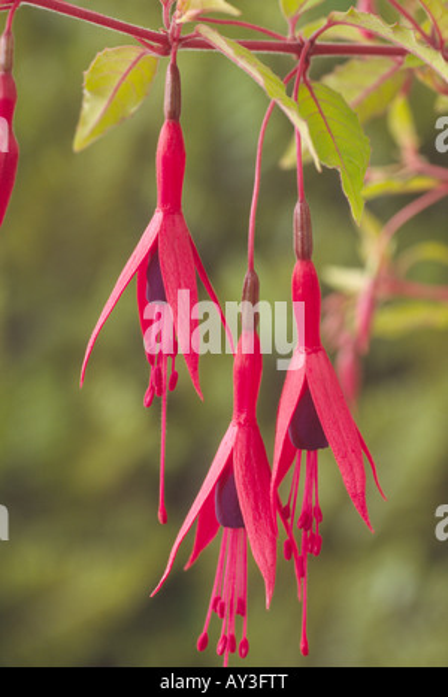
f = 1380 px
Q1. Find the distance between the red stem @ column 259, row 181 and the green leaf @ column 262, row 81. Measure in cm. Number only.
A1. 2.7

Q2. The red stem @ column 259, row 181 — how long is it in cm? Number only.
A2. 2.6

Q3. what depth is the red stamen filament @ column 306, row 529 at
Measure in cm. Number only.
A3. 16.7

